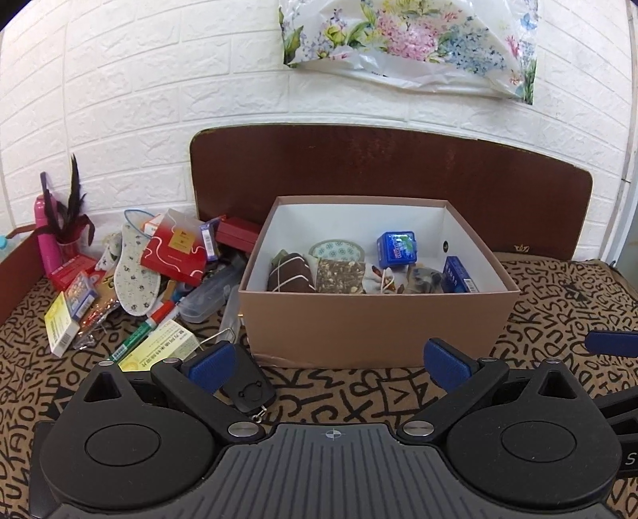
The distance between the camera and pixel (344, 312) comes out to 28.6 centimeters.
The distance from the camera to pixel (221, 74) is 39.1 centimeters.
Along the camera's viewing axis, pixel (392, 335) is 30.7 centimeters out.
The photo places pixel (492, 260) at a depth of 33.9 centimeters.
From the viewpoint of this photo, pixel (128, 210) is 45.0 centimeters away.
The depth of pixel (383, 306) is 28.1 centimeters.
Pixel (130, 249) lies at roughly 41.1 centimeters from the camera.
